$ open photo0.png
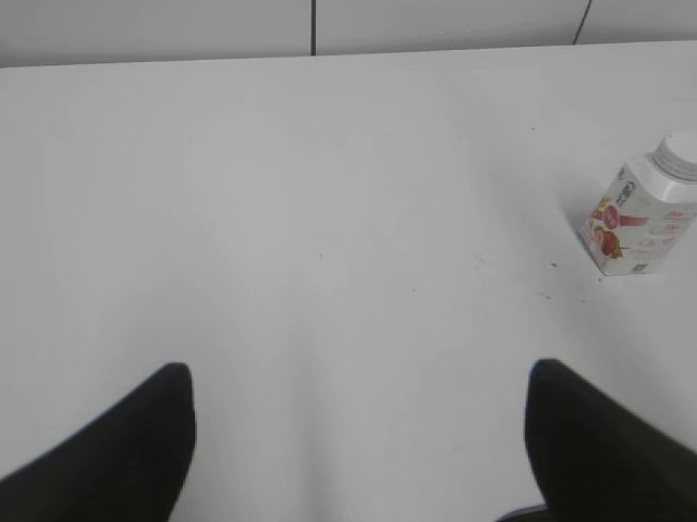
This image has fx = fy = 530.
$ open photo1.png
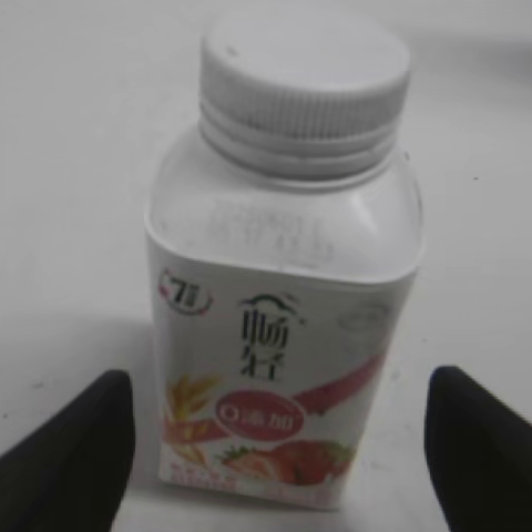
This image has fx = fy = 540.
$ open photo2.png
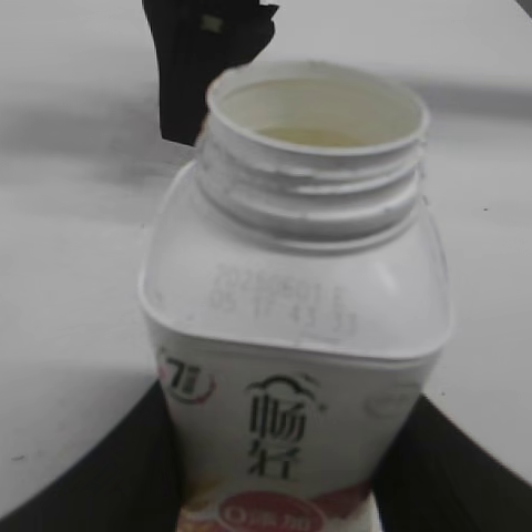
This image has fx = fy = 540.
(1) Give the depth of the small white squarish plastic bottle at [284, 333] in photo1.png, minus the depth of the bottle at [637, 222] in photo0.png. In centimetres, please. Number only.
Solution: -28
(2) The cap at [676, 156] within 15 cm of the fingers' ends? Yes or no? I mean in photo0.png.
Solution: no
